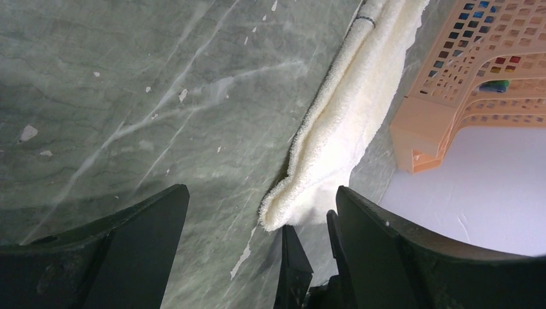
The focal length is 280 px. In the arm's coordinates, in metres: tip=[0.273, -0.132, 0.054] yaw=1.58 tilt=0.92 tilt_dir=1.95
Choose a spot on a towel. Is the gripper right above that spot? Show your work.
Towel: pixel (346, 115)
Where the gripper would land: (201, 155)
Gap right in the picture ≈ 0.148 m
Gap up in the picture ≈ -0.017 m (measured parallel to the ground, though from here the point appears above the landing spot)
Picture right, in the arm's axes = (cos(yaw), sin(yaw)) = (cos(1.58), sin(1.58)) = (-0.009, 1.000)
Picture up, in the arm's axes = (-sin(yaw), cos(yaw)) = (-1.000, -0.009)
Move = gap right × picture right + gap up × picture up = 0.148 × (-0.009, 1.000) + (-0.017) × (-1.000, -0.009) = (0.016, 0.148) m
Target = tip + move = (0.273, -0.132) + (0.016, 0.148) = (0.289, 0.016) m
Length of the move = √(0.016² + 0.148²) = 0.149 m
Lined up (within 0.02 m)? 0.149 ≥ 0.02, so no
